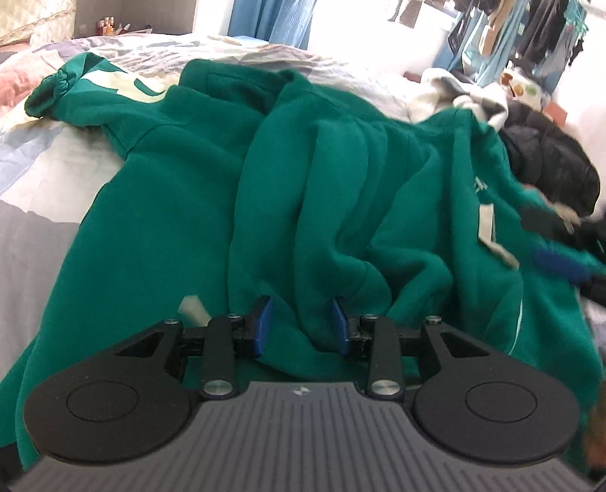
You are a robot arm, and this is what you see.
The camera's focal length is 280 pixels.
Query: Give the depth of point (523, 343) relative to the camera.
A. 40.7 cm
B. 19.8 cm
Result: B
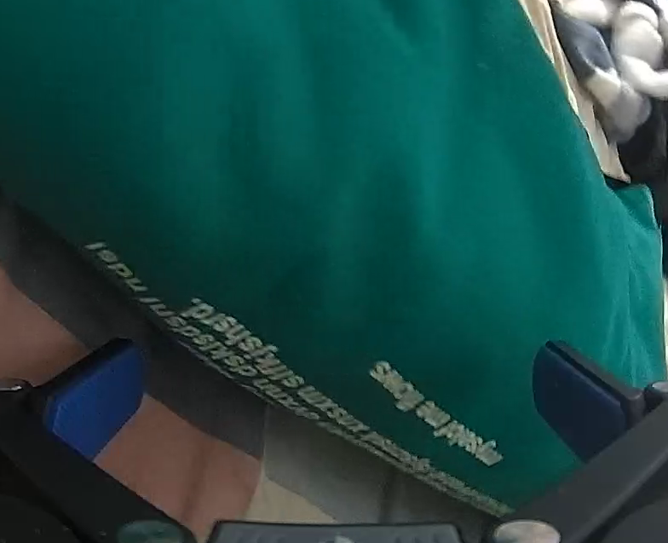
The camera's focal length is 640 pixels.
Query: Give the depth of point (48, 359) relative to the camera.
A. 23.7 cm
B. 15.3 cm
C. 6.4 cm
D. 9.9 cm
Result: B
